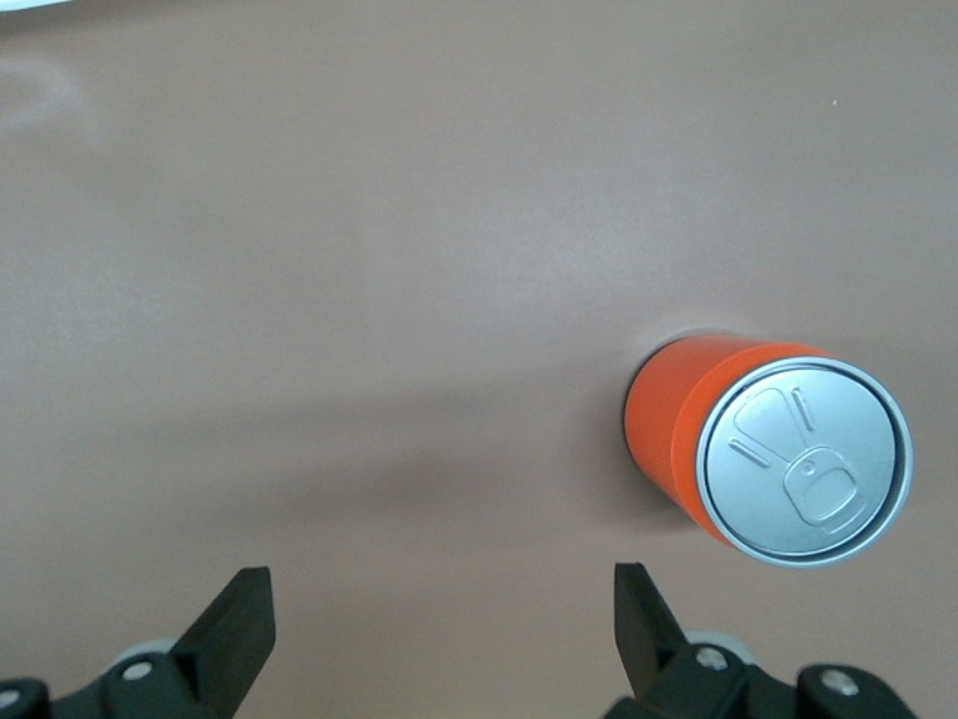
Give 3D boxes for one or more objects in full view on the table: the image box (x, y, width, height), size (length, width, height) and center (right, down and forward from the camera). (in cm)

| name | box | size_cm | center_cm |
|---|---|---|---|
| orange soda can | [624, 334, 289, 232] | [18.3, 16.1, 20.1] | [24.3, 6.8, 53.9] |

